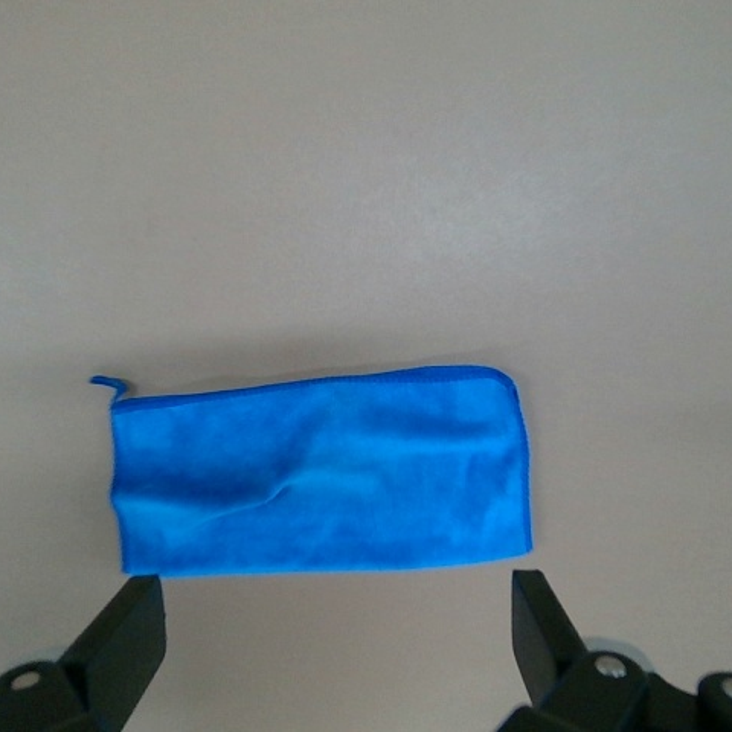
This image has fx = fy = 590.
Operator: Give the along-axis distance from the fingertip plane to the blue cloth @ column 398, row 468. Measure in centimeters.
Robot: 24.5 centimetres
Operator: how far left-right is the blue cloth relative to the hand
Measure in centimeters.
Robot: 2.8 centimetres right
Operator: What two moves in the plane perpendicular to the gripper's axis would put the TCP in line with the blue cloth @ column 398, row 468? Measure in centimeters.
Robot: 2.8 centimetres right, 3.9 centimetres down
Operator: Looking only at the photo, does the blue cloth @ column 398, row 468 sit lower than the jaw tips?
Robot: no
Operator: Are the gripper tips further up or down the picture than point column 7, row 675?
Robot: up
